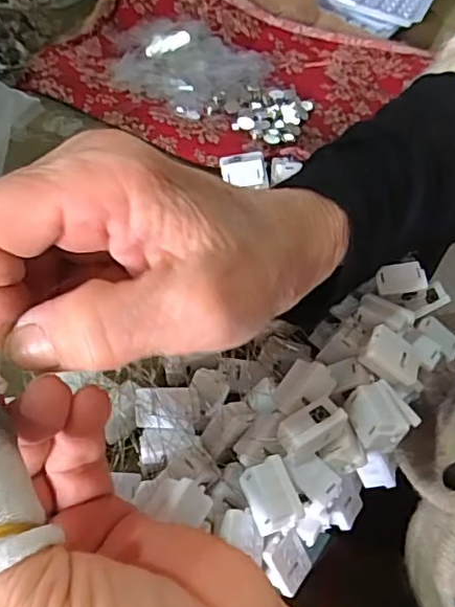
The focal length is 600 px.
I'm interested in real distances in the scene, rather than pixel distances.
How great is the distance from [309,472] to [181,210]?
124 millimetres

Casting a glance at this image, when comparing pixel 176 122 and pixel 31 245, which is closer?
pixel 31 245

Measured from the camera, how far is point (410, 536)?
12.53 inches

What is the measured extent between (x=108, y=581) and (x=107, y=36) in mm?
449

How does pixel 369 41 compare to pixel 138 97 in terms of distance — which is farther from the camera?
pixel 369 41

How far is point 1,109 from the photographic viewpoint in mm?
352

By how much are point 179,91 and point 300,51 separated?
0.393 feet

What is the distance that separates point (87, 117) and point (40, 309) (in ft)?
0.98

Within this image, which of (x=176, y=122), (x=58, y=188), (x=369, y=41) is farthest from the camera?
(x=369, y=41)

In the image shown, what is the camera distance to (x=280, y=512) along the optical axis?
21.9cm

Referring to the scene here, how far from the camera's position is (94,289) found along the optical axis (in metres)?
0.16

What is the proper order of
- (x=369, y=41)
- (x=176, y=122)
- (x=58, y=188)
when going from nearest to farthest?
(x=58, y=188)
(x=176, y=122)
(x=369, y=41)

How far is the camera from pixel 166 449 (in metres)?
0.25

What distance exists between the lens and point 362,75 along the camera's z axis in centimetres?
47.1

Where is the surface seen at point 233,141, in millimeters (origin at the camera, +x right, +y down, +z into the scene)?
(5, -109, 409)

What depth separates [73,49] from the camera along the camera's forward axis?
0.47m

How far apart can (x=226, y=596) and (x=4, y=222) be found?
0.11m

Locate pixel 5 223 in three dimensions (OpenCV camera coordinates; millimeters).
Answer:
(-57, -20, 158)

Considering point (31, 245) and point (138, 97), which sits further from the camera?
point (138, 97)

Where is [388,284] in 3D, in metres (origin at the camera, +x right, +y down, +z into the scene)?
(0.078, -0.009, 0.283)

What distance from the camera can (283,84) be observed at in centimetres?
46.0

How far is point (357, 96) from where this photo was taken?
45.2 centimetres

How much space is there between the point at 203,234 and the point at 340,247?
0.221 feet
